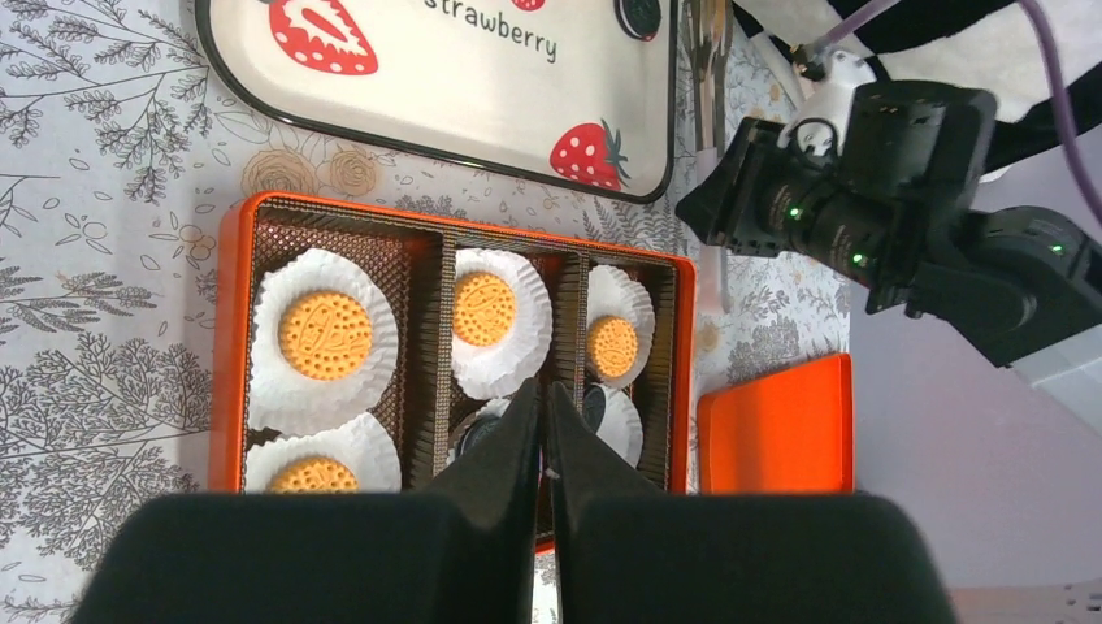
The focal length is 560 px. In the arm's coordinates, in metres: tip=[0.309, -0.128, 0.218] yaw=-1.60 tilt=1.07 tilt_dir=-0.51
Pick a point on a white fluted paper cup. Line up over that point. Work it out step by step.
White fluted paper cup: at (304, 406)
Spot straight below the gripper: (313, 355)
Error right in the picture ≈ -0.003 m
Error up in the picture ≈ -0.027 m
Picture right, in the arm's axes = (cos(yaw), sin(yaw)) = (cos(-1.60), sin(-1.60)) = (-0.029, -1.000)
Picture up, in the arm's axes = (-sin(yaw), cos(yaw)) = (1.000, -0.029)
Move = error right × picture right + error up × picture up = -0.003 × (-0.029, -1.000) + (-0.027) × (1.000, -0.029) = (-0.027, 0.004) m
Target = tip + move = (0.309, -0.128) + (-0.027, 0.004) = (0.282, -0.124) m
Distance to move = √((-0.027)² + 0.004²) = 0.027 m
Lined up to begin with (within 0.02 m)? 0.027 ≥ 0.02, so no
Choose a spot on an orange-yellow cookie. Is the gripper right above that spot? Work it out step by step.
Orange-yellow cookie: at (326, 324)
Spot straight below the gripper: (313, 355)
Error right in the picture ≈ 0.007 m
Error up in the picture ≈ 0.016 m
Picture right, in the arm's axes = (cos(yaw), sin(yaw)) = (cos(-1.60), sin(-1.60)) = (-0.029, -1.000)
Picture up, in the arm's axes = (-sin(yaw), cos(yaw)) = (1.000, -0.029)
Move = error right × picture right + error up × picture up = 0.007 × (-0.029, -1.000) + 0.016 × (1.000, -0.029) = (0.016, -0.007) m
Target = tip + move = (0.309, -0.128) + (0.016, -0.007) = (0.325, -0.135) m
Distance to move = √(0.016² + (-0.007)²) = 0.017 m
Lined up (within 0.02 m)? 0.017 < 0.02, so yes
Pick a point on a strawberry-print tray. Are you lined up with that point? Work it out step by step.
Strawberry-print tray: at (515, 87)
Spot straight below the gripper: (313, 355)
Error right in the picture ≈ 0.136 m
Error up in the picture ≈ 0.184 m
Picture right, in the arm's axes = (cos(yaw), sin(yaw)) = (cos(-1.60), sin(-1.60)) = (-0.029, -1.000)
Picture up, in the arm's axes = (-sin(yaw), cos(yaw)) = (1.000, -0.029)
Move = error right × picture right + error up × picture up = 0.136 × (-0.029, -1.000) + 0.184 × (1.000, -0.029) = (0.180, -0.141) m
Target = tip + move = (0.309, -0.128) + (0.180, -0.141) = (0.489, -0.269) m
Distance to move = √(0.180² + (-0.141)²) = 0.229 m
Lined up (within 0.02 m)? 0.229 ≥ 0.02, so no
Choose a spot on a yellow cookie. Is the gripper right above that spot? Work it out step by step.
Yellow cookie: at (614, 341)
Spot straight below the gripper: (313, 355)
Error right in the picture ≈ 0.227 m
Error up in the picture ≈ 0.005 m
Picture right, in the arm's axes = (cos(yaw), sin(yaw)) = (cos(-1.60), sin(-1.60)) = (-0.029, -1.000)
Picture up, in the arm's axes = (-sin(yaw), cos(yaw)) = (1.000, -0.029)
Move = error right × picture right + error up × picture up = 0.227 × (-0.029, -1.000) + 0.005 × (1.000, -0.029) = (-0.002, -0.227) m
Target = tip + move = (0.309, -0.128) + (-0.002, -0.227) = (0.307, -0.355) m
Distance to move = √((-0.002)² + (-0.227)²) = 0.227 m
Lined up (within 0.02 m)? 0.227 ≥ 0.02, so no
